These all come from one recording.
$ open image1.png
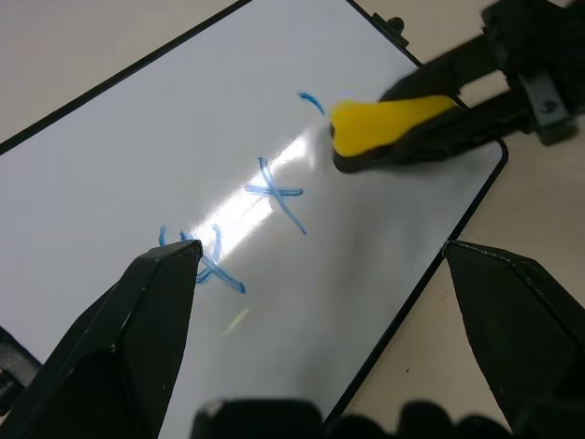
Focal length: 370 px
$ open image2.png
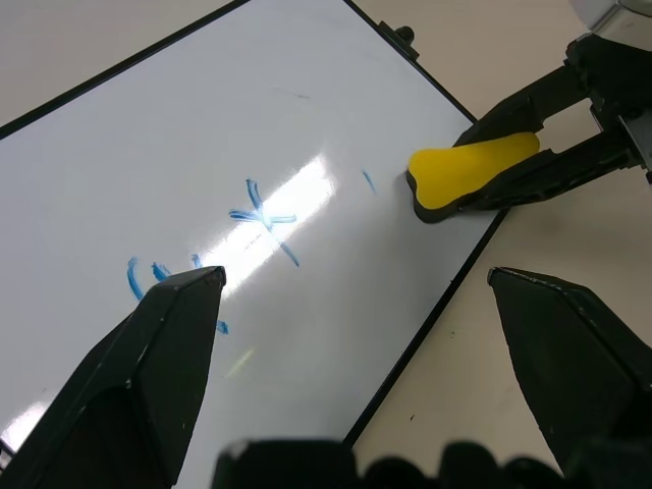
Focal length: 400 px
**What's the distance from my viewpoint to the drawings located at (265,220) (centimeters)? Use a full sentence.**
The depth at the drawings located at (265,220) is 18.9 cm.

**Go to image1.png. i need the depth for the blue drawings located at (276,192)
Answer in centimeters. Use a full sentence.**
The camera is separated from the blue drawings located at (276,192) by 19.5 cm.

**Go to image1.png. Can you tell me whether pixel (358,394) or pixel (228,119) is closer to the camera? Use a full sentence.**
Out of pixel (358,394) and pixel (228,119), closest to the camera is pixel (358,394).

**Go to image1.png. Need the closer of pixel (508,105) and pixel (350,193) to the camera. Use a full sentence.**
For pixel (508,105) versus pixel (350,193), closer to the camera is pixel (508,105).

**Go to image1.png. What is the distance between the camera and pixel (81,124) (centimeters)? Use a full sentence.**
The range from the camera to pixel (81,124) is 18.2 cm.

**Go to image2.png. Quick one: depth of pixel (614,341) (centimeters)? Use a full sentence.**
Relative to the camera, pixel (614,341) sits at a depth of 6.5 cm.

